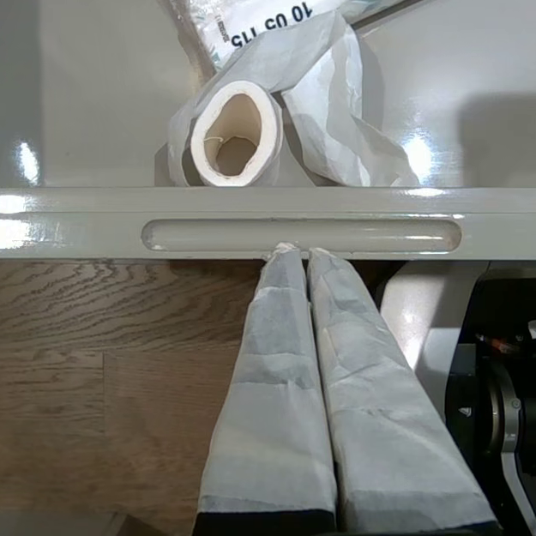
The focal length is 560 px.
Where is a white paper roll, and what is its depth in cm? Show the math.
Position in the image: (236, 143)
Edges: (192, 133), (281, 133)
Apparent size = 281 - 192 = 89 px
Real size ≈ 5.2 cm
Distance from the camera = focal length · real size / apparent size = 560 · 5.2 / 89 = 32.7 cm
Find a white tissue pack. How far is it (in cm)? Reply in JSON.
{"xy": [239, 8], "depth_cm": 37.6}
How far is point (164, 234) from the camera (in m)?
0.224
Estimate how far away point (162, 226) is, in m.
0.225
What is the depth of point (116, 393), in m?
0.839
